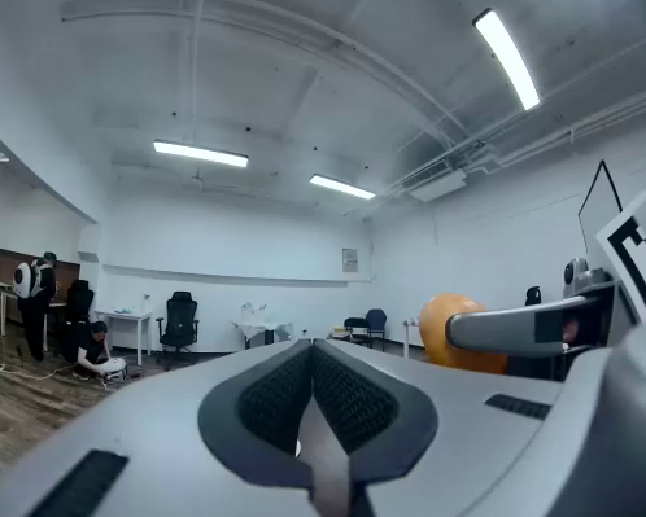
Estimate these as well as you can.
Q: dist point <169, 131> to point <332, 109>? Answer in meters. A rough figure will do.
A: The segment joining point <169, 131> and point <332, 109> has a length of 2.6 m.
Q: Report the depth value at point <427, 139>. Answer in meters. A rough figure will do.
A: In this image, the depth of point <427, 139> is roughly 2.8 m.
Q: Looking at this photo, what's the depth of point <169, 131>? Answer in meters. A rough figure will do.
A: Point <169, 131> is at a depth of 2.2 m.
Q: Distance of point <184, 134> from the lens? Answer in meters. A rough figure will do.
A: Seen from the camera, point <184, 134> lies at a depth of 2.3 m.
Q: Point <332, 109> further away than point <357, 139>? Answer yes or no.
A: No.
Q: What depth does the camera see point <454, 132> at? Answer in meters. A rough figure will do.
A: The distance between the lens and point <454, 132> is 2.6 m.
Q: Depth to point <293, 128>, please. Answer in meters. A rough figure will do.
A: In camera coordinates, point <293, 128> has a depth of 2.7 m.
